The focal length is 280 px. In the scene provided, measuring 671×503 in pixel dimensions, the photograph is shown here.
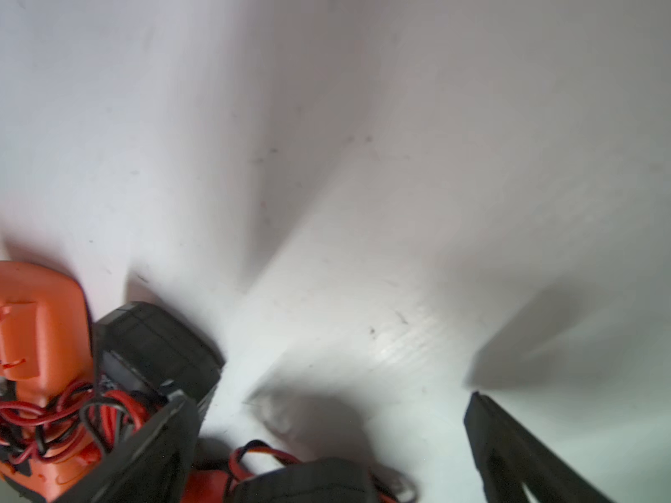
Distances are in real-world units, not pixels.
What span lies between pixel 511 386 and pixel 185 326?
158 millimetres

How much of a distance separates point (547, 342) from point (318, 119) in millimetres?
97

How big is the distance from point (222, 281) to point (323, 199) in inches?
2.68

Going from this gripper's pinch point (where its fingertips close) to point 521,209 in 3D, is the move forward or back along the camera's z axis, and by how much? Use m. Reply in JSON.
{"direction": "back", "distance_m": 0.017}

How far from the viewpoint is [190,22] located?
0.300 ft

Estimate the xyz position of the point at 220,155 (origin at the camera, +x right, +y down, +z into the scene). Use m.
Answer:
(-0.044, -0.035, 0.107)

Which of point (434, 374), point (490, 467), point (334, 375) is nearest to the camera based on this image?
point (490, 467)

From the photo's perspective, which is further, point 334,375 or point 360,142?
point 334,375

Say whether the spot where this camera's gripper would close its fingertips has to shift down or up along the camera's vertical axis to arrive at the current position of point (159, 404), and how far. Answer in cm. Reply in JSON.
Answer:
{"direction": "down", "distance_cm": 1.8}

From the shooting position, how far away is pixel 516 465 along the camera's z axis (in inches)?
2.82

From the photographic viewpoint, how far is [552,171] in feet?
0.241

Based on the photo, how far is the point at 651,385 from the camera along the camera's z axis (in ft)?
0.277

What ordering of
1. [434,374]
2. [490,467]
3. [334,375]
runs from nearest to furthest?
[490,467]
[434,374]
[334,375]

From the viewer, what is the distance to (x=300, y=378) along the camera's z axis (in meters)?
0.140

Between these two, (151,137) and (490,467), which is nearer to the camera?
(490,467)

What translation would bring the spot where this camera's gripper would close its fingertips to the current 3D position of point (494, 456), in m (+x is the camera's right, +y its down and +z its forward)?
(0.047, 0.005, -0.013)

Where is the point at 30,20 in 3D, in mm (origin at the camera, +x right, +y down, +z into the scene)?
(-130, -92, 116)

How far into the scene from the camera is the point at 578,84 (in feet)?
0.215

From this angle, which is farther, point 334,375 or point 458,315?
point 334,375

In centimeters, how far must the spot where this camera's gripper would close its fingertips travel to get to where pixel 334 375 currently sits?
3.4

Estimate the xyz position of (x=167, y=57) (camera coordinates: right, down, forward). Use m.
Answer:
(-0.061, -0.065, 0.099)

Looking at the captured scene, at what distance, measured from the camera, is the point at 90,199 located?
14.7 centimetres

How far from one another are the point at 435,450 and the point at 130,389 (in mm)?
146

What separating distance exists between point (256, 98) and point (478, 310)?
0.099m

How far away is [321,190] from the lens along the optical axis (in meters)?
0.097

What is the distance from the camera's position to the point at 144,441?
0.074 m

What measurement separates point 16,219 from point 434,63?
0.271 m
